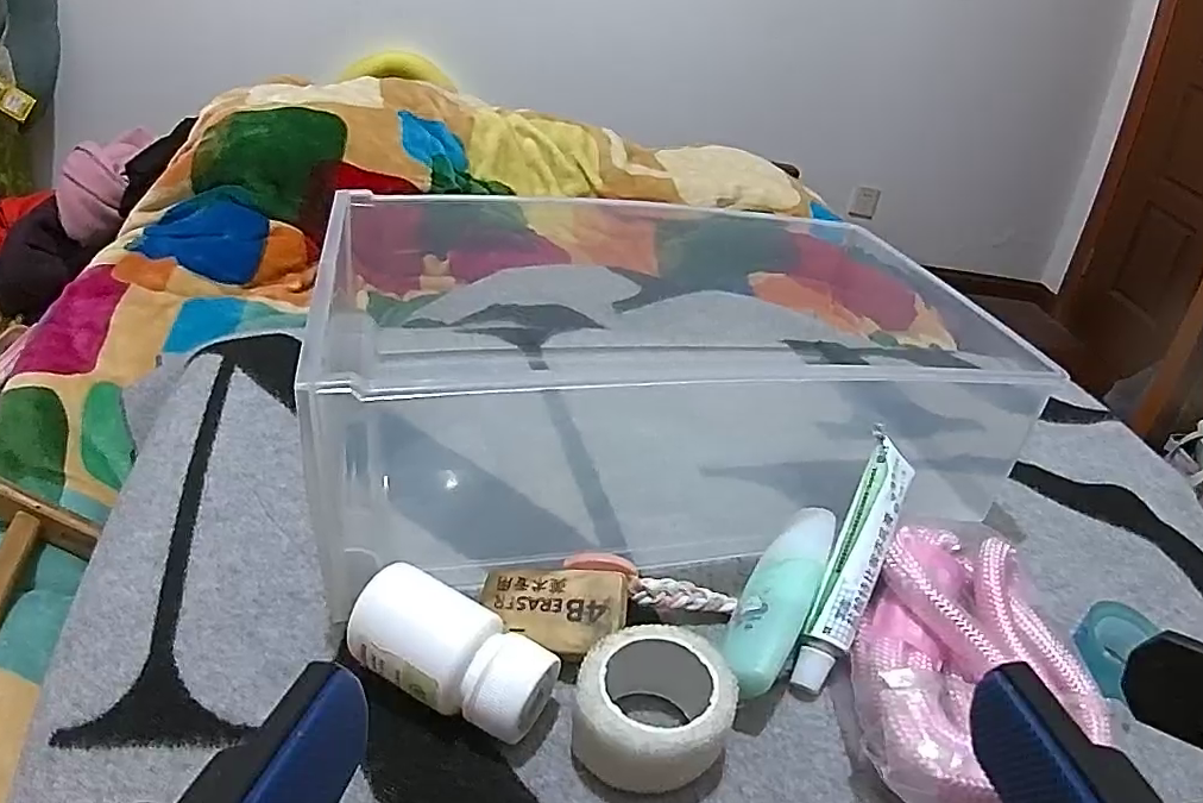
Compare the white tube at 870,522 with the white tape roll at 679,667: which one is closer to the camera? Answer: The white tape roll, I think.
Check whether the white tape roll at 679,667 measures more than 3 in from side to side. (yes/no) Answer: no
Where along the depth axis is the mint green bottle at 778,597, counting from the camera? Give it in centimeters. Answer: Close to 19.6 cm.
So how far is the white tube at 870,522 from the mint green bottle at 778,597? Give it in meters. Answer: My estimate is 0.038 m.
